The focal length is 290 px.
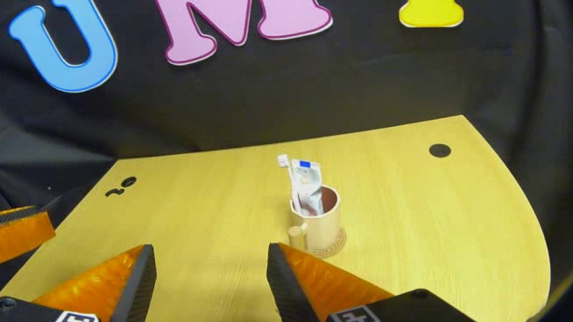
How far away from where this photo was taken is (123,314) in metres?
0.08

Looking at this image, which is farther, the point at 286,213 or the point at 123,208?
the point at 123,208

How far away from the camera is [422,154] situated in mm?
595

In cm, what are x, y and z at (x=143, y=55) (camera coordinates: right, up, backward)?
(-31.9, 27.5, -54.3)

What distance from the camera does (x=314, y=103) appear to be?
660 mm

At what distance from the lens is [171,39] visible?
0.52 metres

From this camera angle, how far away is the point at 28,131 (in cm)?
66.4

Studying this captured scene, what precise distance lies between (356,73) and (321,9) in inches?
7.15

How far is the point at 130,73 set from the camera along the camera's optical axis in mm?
574

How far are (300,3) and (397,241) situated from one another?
1.705 ft

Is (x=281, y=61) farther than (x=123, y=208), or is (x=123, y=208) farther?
(x=123, y=208)

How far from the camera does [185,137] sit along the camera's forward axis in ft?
2.42

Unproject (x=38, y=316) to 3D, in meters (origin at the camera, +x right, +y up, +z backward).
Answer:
(-0.074, -0.066, -0.053)

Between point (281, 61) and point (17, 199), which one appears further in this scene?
point (17, 199)

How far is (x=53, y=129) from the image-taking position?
0.66m

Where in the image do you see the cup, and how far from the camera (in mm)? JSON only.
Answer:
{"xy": [321, 227], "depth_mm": 433}

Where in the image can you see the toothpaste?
(307, 182)

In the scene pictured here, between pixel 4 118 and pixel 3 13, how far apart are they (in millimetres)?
466

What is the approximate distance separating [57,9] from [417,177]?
0.93 m
